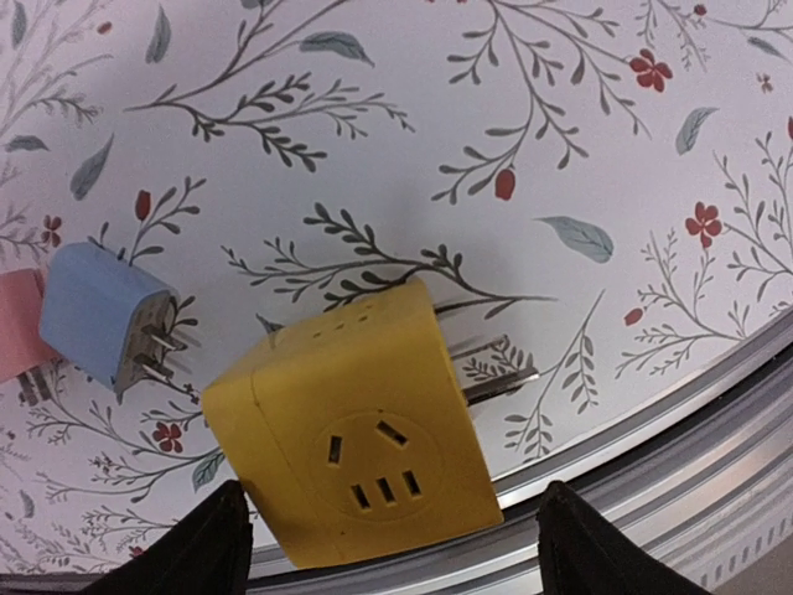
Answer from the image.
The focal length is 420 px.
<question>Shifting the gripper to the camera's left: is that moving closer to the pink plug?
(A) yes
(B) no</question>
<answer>A</answer>
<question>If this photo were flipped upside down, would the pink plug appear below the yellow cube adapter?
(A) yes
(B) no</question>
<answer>A</answer>
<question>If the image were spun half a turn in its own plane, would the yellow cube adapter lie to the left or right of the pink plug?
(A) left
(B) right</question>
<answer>A</answer>
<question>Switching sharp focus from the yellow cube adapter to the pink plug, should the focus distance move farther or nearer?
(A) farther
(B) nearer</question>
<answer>A</answer>
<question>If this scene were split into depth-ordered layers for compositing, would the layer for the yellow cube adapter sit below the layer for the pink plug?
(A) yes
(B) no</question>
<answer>B</answer>
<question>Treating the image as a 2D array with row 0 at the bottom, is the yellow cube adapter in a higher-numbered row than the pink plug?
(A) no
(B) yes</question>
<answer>A</answer>
